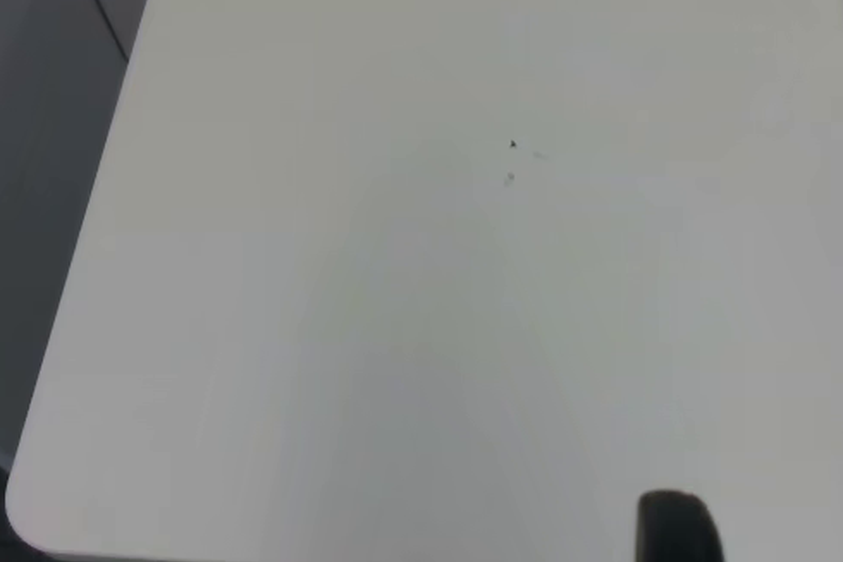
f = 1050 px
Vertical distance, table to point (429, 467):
0.0 centimetres
